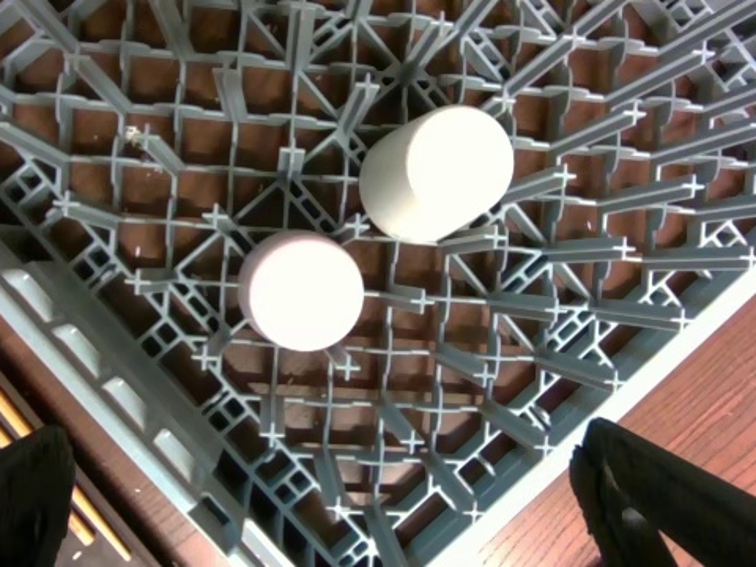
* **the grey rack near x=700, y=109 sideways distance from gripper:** right: 27cm
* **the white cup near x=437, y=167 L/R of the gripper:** right
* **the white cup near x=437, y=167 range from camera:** 26cm
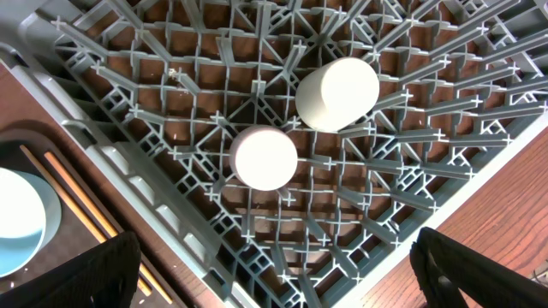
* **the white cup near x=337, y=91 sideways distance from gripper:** right: 6cm
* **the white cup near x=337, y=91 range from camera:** 26cm
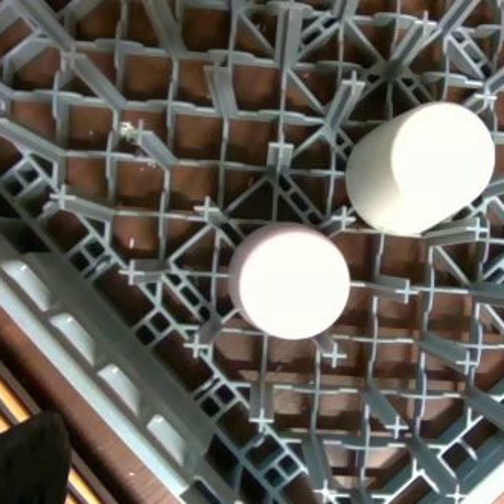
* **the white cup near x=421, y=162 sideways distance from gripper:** right: 6cm
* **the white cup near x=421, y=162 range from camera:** 26cm
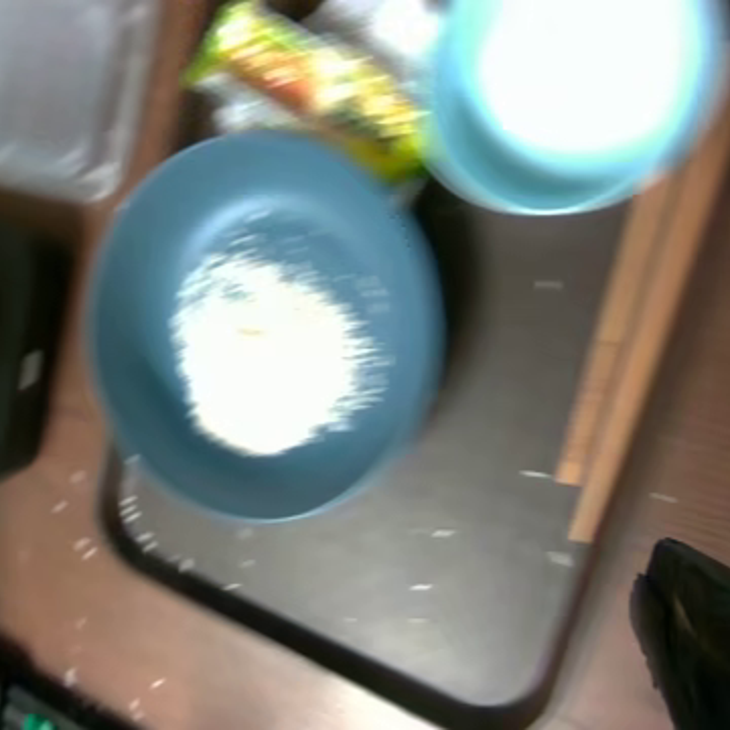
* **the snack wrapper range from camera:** 33cm
